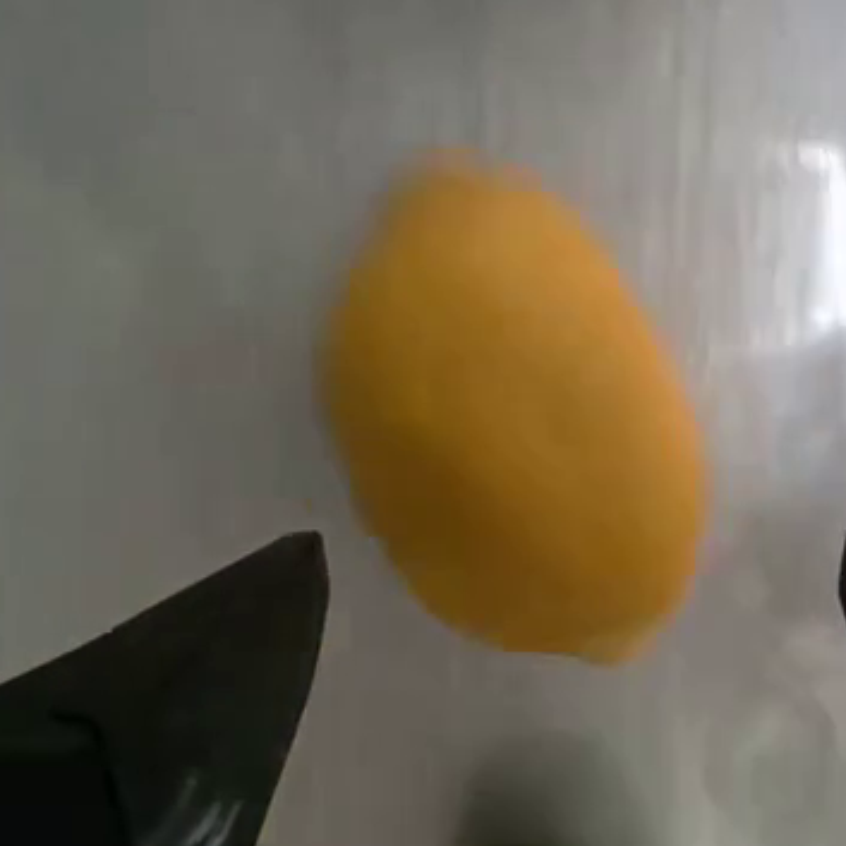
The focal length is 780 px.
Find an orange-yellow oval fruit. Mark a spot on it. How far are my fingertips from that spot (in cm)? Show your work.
Where the fingertips would meet: pixel (581, 566), depth ≈ 10.9 cm
Orange-yellow oval fruit: pixel (516, 411), depth ≈ 15.5 cm
Ahead = object depth − fingertip depth = 15.5 − 10.9 = 4.6 cm
Right of the fingertips ≈ -0.9 cm
Down from the fingertips ≈ -2.3 cm
Distance = √(ahead² + right² + down²) = √(4.6² + (-0.9)² + (-2.3)²) = 5.2 cm
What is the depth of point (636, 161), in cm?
15.0
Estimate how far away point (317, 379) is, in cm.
16.0
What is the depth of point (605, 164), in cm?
15.1
